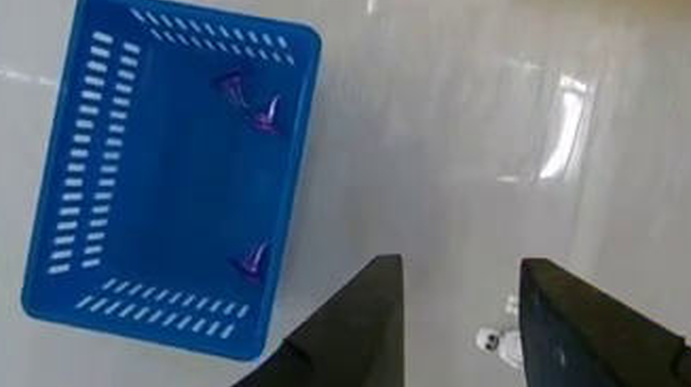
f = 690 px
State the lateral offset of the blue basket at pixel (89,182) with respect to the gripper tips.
Left 16.5 centimeters.
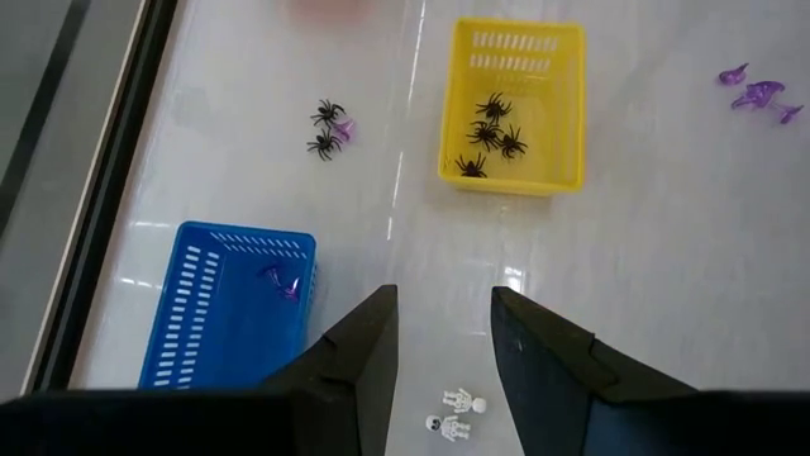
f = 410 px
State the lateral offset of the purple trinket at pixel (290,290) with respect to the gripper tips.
Left 11.5 centimeters.
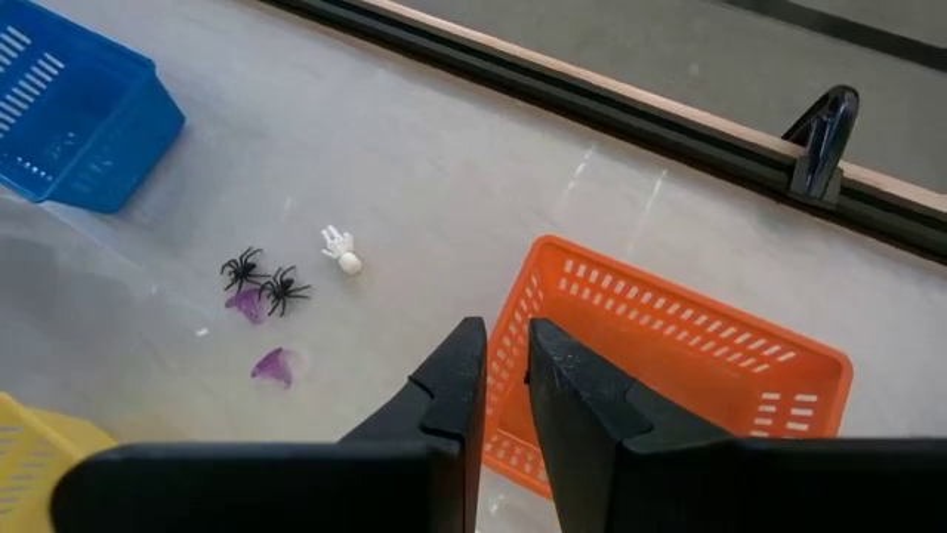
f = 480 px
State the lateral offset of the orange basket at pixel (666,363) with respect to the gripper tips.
Right 9.9 centimeters.
